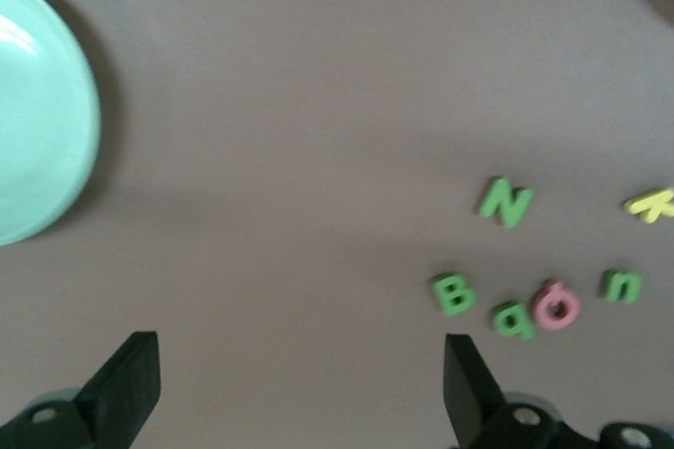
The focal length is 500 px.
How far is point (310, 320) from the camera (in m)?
0.392
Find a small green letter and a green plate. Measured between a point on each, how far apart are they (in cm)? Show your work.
Small green letter: at (453, 296), depth ≈ 38.3 cm
Green plate: at (9, 98), depth ≈ 35.0 cm
Gap across the image ≈ 35.7 cm
Depth gap = 38.3 - 35.0 = 3.3 cm
Distance = sqrt(gap across the image^2 + depth gap^2) = sqrt(35.7^2 + 3.3^2) = 35.9 cm
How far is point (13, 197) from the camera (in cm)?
35.8
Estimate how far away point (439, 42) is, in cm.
35.0
